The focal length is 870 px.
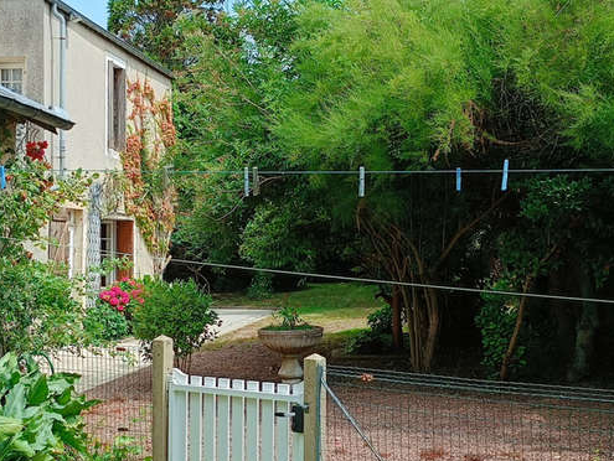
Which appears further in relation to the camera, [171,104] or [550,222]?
[171,104]

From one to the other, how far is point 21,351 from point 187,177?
604 cm

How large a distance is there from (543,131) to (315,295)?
1645cm

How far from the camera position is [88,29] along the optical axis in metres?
13.8

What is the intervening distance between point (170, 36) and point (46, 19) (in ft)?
56.9

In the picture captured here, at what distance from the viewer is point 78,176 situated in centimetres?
815

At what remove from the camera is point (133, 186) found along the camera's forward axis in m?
15.5

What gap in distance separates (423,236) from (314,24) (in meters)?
3.18

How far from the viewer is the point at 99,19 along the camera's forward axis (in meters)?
31.2

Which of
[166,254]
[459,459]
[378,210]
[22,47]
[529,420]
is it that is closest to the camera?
[459,459]

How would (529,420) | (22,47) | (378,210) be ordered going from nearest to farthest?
1. (529,420)
2. (378,210)
3. (22,47)

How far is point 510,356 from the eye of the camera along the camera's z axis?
11.0 m

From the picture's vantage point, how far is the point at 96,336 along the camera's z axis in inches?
326

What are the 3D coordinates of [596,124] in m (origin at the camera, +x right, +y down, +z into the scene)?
(2.65, -0.97, 8.06)

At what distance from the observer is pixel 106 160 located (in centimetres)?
1456

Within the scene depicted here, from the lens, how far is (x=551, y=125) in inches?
349

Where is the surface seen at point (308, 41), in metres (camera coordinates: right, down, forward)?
(0.01, -2.07, 9.71)

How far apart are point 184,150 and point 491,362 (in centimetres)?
700

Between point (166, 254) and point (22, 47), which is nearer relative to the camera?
point (22, 47)

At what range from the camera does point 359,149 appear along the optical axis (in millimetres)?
9232

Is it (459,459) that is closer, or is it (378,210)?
(459,459)

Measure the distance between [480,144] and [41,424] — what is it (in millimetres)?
5509

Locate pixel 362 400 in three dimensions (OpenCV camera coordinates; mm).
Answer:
(646, 1976, 9977)
